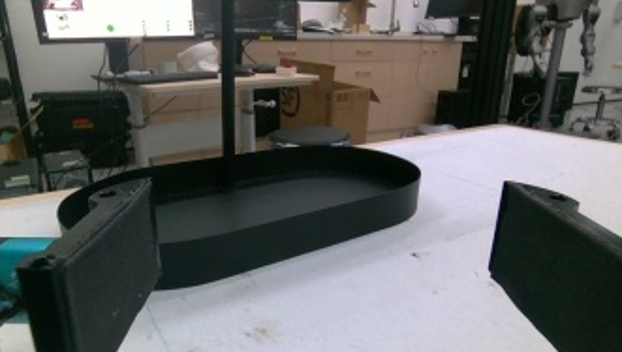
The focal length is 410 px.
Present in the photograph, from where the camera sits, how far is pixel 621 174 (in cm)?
47.0

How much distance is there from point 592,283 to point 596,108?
4587 millimetres

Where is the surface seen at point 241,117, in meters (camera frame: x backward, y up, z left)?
(-2.054, 0.295, 0.355)

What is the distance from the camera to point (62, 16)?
138.8 cm

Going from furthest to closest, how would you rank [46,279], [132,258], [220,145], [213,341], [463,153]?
[220,145] > [463,153] > [213,341] > [132,258] > [46,279]

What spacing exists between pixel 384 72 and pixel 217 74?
1.722 meters

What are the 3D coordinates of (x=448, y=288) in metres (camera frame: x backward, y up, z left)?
(-0.245, -0.067, -0.080)

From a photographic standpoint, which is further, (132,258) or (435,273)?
(435,273)

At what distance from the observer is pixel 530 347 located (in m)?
0.200

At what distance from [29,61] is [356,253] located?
2.925m

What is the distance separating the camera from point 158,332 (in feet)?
0.651

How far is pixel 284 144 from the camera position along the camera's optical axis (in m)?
1.422

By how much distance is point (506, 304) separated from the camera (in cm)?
23.3

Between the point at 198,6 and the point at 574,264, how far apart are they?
191.2 centimetres

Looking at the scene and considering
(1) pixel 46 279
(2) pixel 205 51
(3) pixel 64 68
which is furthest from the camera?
(3) pixel 64 68

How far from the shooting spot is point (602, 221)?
1.132 ft

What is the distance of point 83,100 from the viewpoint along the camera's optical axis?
2291 mm

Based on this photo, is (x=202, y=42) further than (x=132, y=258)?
Yes

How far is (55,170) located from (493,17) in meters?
1.602

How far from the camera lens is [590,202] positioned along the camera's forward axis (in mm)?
385

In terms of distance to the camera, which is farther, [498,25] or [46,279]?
[498,25]

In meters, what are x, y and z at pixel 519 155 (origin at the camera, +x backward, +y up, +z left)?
(-0.539, 0.026, -0.266)

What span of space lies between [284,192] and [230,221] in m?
0.077
